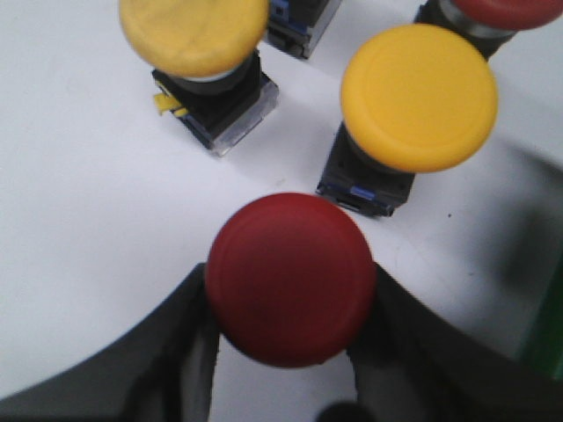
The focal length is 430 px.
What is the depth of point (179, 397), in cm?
8.0
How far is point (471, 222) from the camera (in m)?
0.175
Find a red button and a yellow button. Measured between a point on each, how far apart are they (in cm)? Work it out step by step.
Red button: at (290, 270), depth ≈ 9.9 cm
Yellow button: at (419, 90), depth ≈ 10.4 cm
Gap in the image plane ≈ 5.3 cm
Depth gap = 10.4 - 9.9 = 0.5 cm
Total distance = sqrt(gap in the image plane^2 + depth gap^2) = sqrt(5.3^2 + 0.5^2) = 5.3 cm
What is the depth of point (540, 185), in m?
0.179
